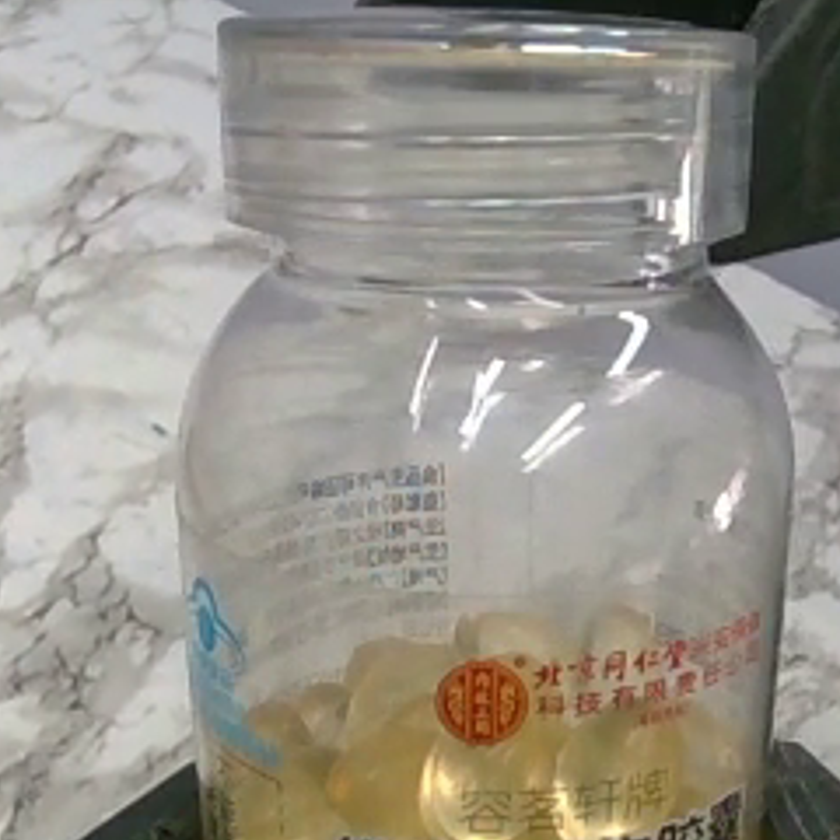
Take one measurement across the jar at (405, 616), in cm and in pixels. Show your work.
Physical span ≈ 4.4 cm
Endpoints: (191, 605), (775, 635)
Apparent span = √((775 − 191)² + (635 − 605)²) = 585 px
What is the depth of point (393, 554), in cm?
9.3
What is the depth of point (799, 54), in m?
0.120
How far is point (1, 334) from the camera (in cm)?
53.1
